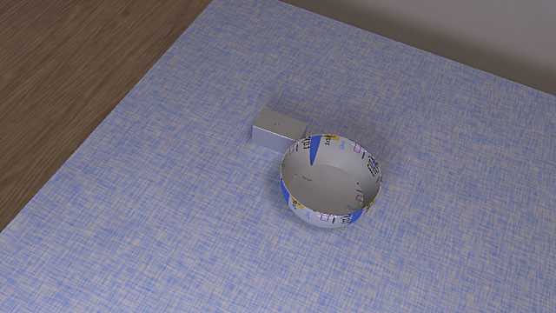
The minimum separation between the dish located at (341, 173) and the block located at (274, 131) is 1.0 cm.
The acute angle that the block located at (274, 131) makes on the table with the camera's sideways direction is 21 degrees.
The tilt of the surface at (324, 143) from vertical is 6 degrees.
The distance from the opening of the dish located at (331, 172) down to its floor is 4.8 cm.
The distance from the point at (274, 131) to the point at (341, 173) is 11.0 cm.
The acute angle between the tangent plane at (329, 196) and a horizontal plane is 0 degrees.
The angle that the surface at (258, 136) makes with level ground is 90 degrees.
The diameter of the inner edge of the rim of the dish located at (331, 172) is 12.7 cm.
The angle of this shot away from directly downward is 39 degrees.
